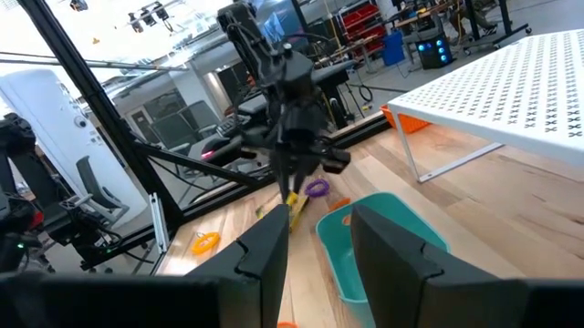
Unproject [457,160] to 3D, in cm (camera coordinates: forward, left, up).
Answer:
(47.1, -26.2, 0.9)

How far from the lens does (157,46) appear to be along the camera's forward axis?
13.636ft

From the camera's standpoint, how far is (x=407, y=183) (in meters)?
0.478

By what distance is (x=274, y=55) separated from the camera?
47.1cm

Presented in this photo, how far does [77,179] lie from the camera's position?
3.311 metres

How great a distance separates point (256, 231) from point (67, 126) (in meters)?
4.101

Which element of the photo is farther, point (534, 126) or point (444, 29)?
point (444, 29)

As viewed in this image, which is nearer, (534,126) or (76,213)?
(534,126)

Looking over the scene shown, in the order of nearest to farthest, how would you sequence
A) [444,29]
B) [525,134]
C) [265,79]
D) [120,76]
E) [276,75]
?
[525,134], [276,75], [265,79], [120,76], [444,29]

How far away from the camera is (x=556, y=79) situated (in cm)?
26.2

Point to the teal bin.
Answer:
[398, 217]

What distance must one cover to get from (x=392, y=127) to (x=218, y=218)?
479mm

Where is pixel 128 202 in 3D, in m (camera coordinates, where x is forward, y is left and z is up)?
(3.498, 1.948, -0.428)

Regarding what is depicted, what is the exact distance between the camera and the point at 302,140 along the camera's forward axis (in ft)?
1.536

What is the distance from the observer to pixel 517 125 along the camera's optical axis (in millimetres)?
221

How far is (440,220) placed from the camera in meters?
0.370

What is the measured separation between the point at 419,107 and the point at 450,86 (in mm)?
60

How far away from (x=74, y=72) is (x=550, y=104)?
806 mm
